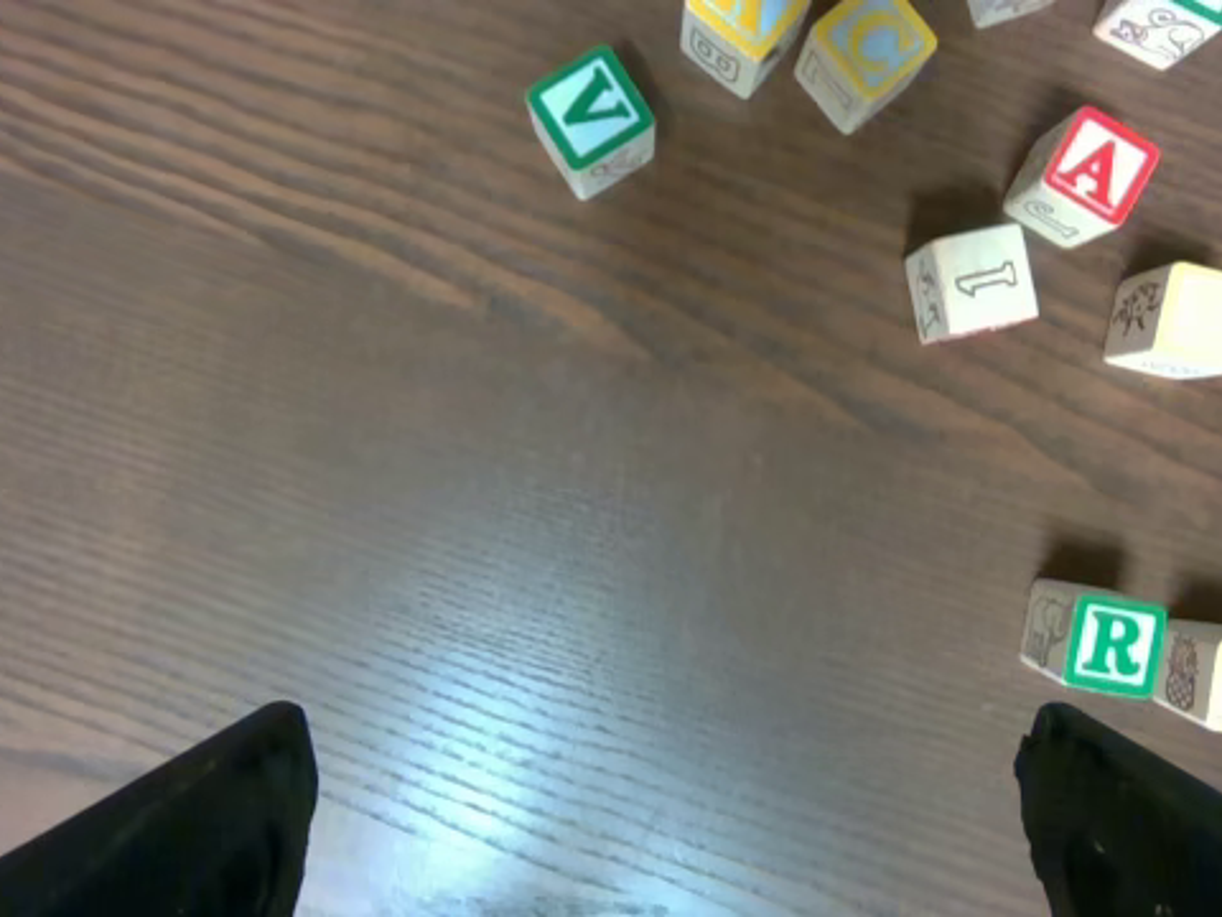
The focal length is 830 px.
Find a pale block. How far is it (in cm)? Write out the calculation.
Position in the image: (973, 284)
Opposite edges: (909, 297), (1028, 268)
Span in the image = √((1028 - 909)² + (297 - 268)²) = 122 px
True span ≈ 3.7 cm
Depth = focal length · true span / span in the image = 830 · 3.7 / 122 = 25.2 cm
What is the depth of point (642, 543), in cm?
28.5
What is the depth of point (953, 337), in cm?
27.3
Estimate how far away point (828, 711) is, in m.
0.288
